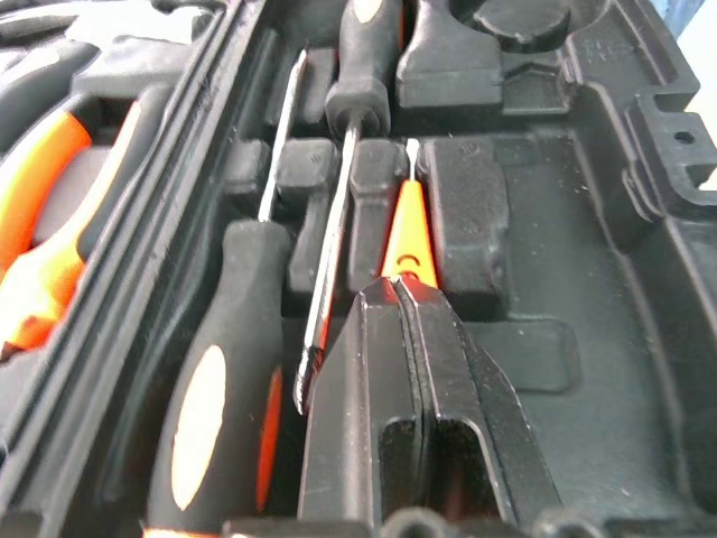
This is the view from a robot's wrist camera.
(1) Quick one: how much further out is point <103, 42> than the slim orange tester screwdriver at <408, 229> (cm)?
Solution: 8
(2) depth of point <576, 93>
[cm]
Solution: 14
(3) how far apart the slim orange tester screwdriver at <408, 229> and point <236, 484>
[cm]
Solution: 7
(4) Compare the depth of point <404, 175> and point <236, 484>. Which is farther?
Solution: point <404, 175>
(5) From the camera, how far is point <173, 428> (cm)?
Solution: 9
